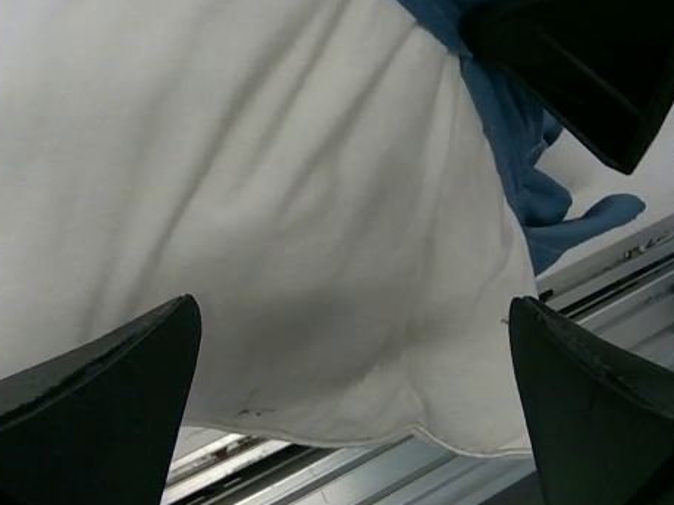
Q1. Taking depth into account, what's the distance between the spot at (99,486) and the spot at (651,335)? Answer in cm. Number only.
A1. 45.0

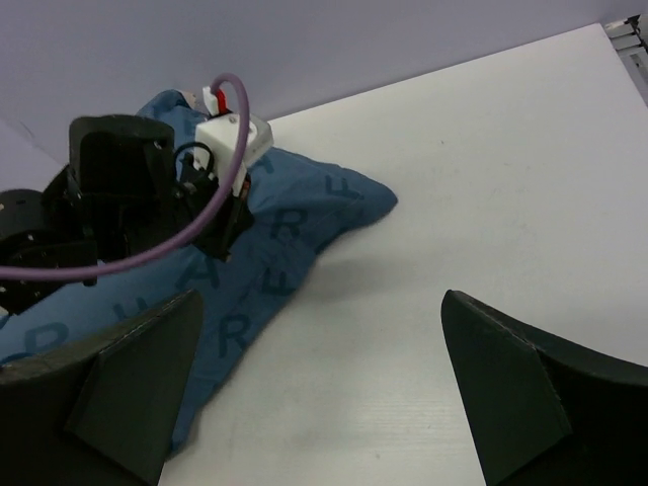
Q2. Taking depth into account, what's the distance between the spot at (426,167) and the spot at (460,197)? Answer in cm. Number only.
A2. 7.8

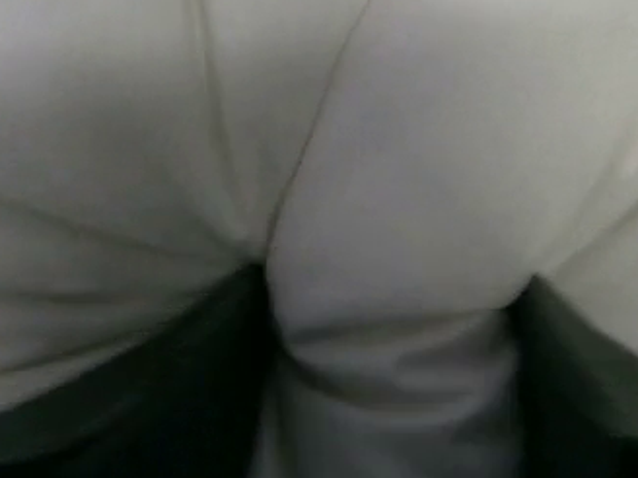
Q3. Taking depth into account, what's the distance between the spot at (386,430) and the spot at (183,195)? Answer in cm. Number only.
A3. 4.4

